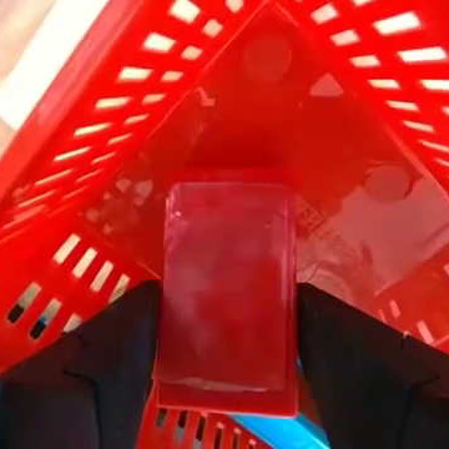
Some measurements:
Input: what length is the flat red block at (227, 293)
I need it in inches. Just the number.
Output: 2.2
Input: would the flat red block at (227, 293) be more than 3 inches across
Write 1 for yes and 0 for no.
Output: 0
